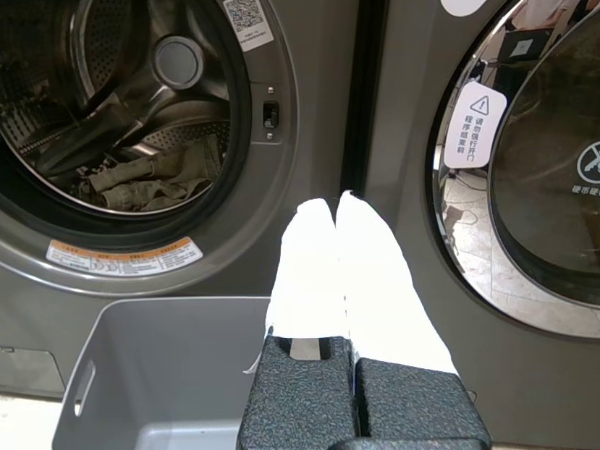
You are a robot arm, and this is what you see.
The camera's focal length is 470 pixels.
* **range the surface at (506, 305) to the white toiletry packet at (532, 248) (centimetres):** No white toiletry packet in this image
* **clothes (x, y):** (155, 179)
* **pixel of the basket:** (155, 390)
